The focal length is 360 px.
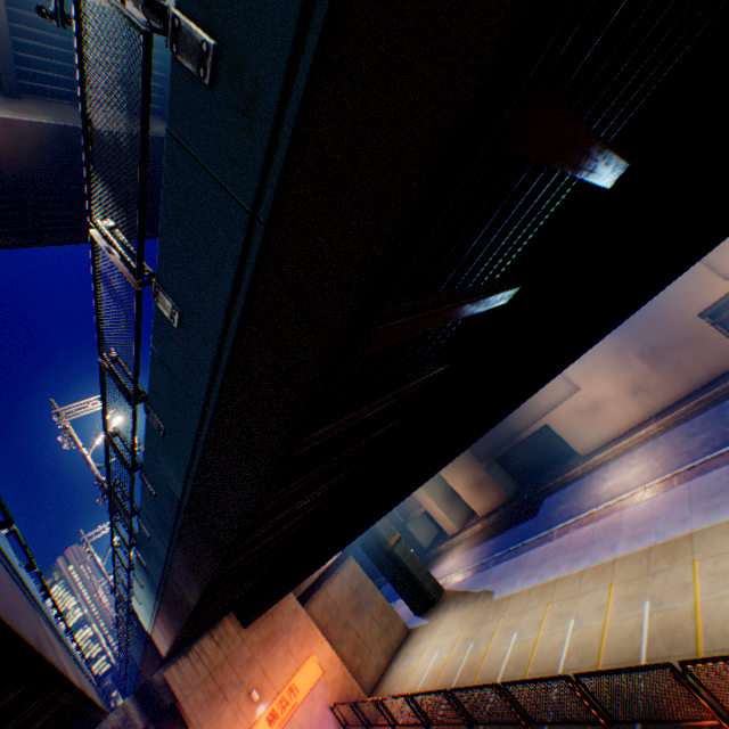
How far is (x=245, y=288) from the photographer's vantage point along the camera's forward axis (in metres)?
3.28

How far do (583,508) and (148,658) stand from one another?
25131 millimetres

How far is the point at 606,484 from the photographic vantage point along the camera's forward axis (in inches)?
815

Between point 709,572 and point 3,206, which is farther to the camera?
point 3,206

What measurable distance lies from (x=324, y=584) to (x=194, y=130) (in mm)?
27079

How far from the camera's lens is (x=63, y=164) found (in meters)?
12.3

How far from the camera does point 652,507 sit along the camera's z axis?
49.8 ft

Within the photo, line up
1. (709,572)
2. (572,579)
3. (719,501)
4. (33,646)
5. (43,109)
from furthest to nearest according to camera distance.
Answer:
1. (572,579)
2. (719,501)
3. (43,109)
4. (709,572)
5. (33,646)

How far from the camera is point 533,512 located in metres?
25.7

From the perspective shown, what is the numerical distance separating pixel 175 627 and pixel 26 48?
59.4ft

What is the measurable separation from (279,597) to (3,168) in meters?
17.5

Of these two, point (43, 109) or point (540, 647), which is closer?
point (43, 109)

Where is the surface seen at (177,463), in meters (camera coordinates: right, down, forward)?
(-3.05, 1.61, 5.94)

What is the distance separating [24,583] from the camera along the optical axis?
4.70 m

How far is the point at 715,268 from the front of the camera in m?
19.4

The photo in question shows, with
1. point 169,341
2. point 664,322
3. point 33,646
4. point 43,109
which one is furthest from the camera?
point 664,322

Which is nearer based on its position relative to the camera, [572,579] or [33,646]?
[33,646]

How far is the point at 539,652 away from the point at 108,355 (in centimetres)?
1683

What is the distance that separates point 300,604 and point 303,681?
3319 millimetres

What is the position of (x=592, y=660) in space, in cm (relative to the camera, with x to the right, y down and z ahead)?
(710, 919, 1133)

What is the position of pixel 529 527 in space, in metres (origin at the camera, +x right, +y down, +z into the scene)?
(10.87, 10.80, 24.08)

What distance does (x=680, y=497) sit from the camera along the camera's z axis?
14312 millimetres

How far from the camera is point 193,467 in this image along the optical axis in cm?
562
